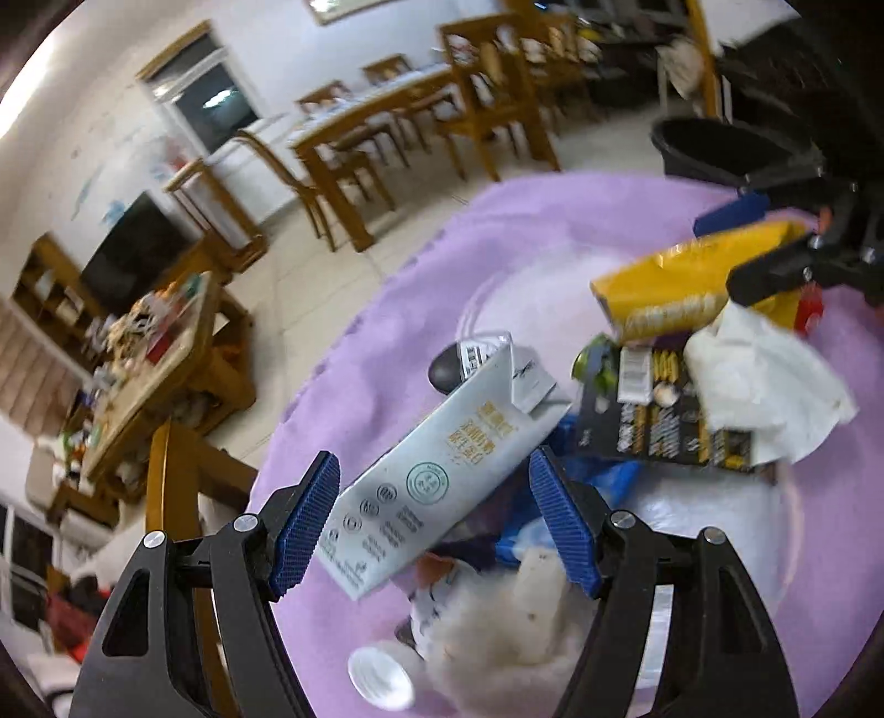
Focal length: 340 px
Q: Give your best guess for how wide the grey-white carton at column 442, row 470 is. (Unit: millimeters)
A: 36mm.
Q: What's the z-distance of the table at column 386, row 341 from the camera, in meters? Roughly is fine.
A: 0.23m.
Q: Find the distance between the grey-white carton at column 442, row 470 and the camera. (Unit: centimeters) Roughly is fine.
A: 12cm.
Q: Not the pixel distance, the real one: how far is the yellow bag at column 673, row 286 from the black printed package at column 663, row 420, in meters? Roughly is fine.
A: 0.06m.
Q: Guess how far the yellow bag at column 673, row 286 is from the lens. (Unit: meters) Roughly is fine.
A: 0.11m.
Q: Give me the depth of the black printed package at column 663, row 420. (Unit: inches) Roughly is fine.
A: 4in.
